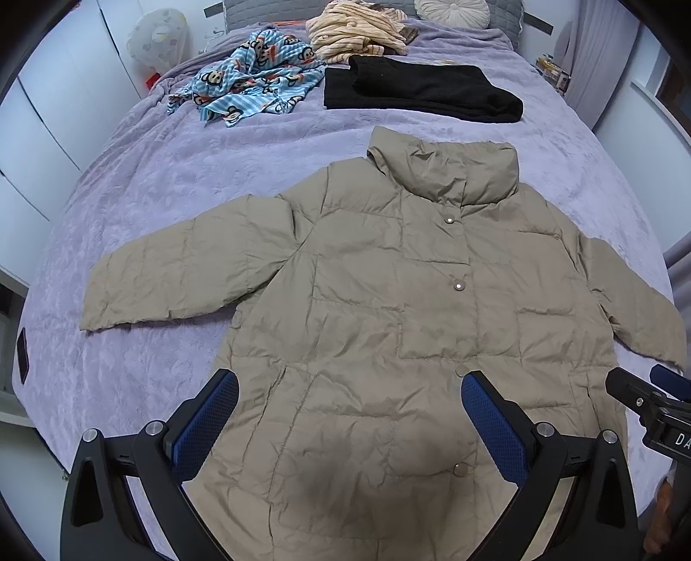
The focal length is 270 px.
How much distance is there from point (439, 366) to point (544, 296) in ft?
0.581

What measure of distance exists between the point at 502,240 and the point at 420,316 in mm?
174

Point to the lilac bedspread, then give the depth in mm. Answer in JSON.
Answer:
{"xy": [173, 181], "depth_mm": 428}

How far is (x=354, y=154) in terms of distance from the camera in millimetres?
421

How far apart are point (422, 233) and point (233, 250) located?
0.245 m

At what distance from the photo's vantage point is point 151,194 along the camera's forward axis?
42.3 cm

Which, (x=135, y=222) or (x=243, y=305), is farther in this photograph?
(x=135, y=222)

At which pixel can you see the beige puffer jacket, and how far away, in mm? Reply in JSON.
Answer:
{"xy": [389, 311], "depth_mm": 291}

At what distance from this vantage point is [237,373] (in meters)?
0.273

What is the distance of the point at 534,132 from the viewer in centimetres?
45.7

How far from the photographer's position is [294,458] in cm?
22.4

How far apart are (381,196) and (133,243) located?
41.8cm

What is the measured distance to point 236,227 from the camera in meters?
0.331

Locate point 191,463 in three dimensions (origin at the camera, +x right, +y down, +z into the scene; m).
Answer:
(-0.051, 0.055, 0.063)

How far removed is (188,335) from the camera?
0.312 metres

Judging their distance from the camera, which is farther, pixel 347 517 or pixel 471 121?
pixel 471 121

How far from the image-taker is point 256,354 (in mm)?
283

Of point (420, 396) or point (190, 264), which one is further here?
point (190, 264)

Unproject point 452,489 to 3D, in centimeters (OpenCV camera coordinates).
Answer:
(10.2, 18.8, 19.3)
